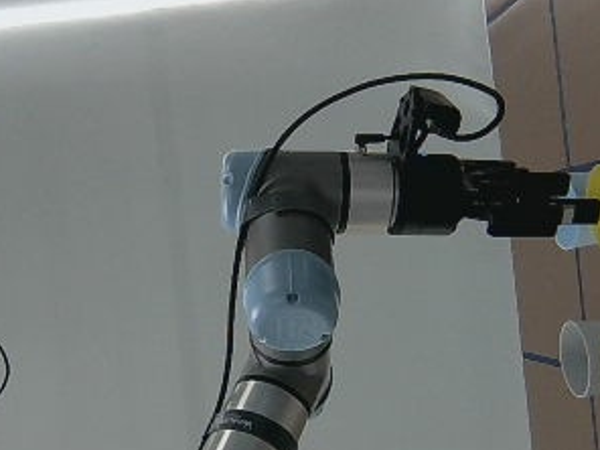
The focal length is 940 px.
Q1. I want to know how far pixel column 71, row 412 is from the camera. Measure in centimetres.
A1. about 217.7 cm

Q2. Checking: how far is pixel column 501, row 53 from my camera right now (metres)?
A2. about 1.351 m

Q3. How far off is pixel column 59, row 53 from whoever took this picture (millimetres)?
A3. about 2202 mm

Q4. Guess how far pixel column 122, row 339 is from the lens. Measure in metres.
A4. about 2.192 m

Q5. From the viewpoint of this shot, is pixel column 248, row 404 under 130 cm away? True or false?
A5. true

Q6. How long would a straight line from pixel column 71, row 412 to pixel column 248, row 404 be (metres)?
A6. about 1.513 m

